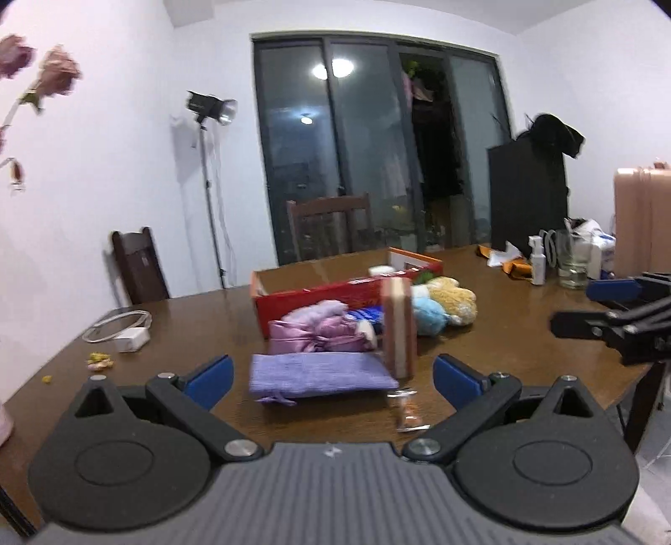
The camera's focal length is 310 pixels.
Quick one: how much further out is the white spray bottle at (536,263) than the flat lilac pouch at (320,372) in centimetres? Answer in JSON. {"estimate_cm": 23.8}
How far from the camera would you say the brown table at (503,335) is in centimetres? Answer in JSON. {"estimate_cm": 37.9}
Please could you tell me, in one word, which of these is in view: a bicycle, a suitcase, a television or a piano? Suitcase
If I drew a straight line from the brown table at (503,335) to the flat lilac pouch at (320,372), how long would it be in centimetres? Answer in JSON. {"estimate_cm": 25.6}
Which is farther away in this picture, the red cardboard box at (316,297) or the pink sponge block at (399,327)? Answer in JSON. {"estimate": "red cardboard box"}
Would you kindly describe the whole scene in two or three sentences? A brown table in a white-walled room holds an open red box, with purple fabric items, soft toys and a striped box gathered near it. Black gripper parts with blue pads fill the foreground. Behind the table are wooden chairs, a lamp on a stand and dark-framed sliding glass doors.
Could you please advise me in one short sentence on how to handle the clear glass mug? Grip it gently but securely and keep it upright, as glass can break.
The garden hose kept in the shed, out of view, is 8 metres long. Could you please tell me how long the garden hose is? 8 metres
